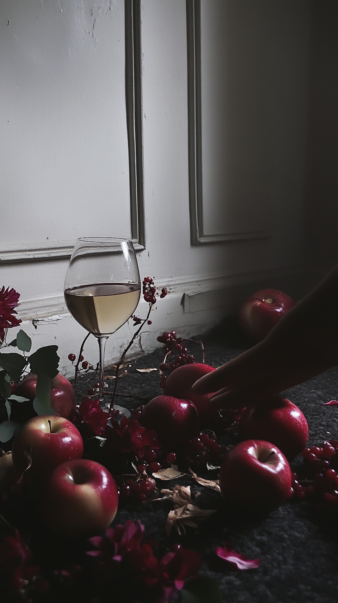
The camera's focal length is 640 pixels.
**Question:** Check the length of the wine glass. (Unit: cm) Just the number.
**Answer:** 22

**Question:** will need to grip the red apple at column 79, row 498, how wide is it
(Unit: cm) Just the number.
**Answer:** 8

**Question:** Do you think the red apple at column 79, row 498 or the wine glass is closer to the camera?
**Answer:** red apple

